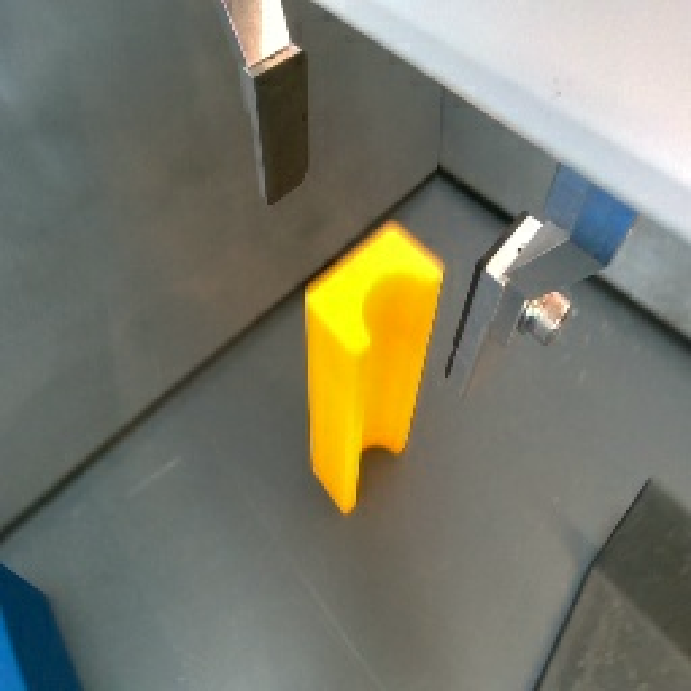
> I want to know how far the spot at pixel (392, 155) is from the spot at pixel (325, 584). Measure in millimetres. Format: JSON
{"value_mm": 239}
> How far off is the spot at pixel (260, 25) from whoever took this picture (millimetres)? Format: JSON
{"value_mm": 123}
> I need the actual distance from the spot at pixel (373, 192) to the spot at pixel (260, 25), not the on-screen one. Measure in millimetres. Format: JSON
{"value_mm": 202}
